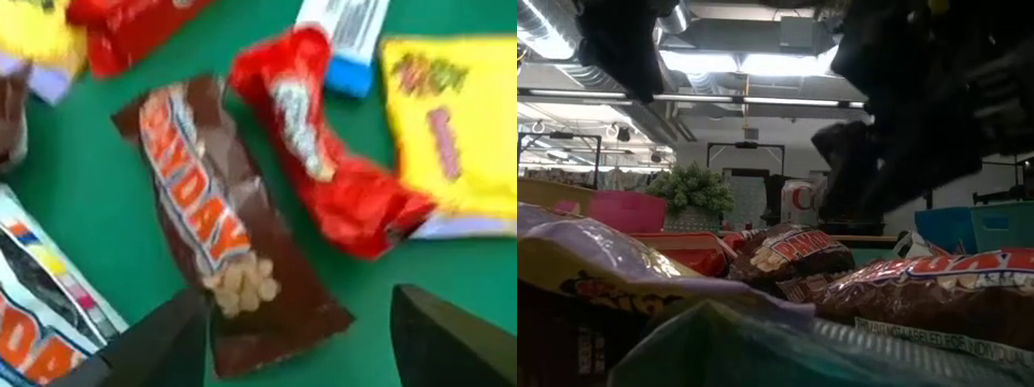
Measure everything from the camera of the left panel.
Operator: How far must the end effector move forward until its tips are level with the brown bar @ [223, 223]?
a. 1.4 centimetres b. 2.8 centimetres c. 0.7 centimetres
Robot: b
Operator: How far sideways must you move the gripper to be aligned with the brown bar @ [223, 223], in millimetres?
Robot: 16 millimetres left
